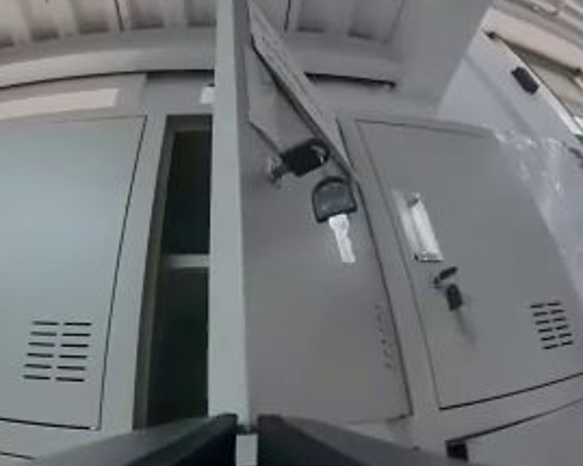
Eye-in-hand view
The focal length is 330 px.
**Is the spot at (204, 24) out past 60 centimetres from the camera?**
yes

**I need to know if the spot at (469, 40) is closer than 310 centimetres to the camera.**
yes

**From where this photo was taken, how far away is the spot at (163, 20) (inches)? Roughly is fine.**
49

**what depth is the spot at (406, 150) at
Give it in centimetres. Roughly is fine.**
50

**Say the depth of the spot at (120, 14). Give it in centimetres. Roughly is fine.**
116

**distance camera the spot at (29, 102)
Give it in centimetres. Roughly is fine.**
108

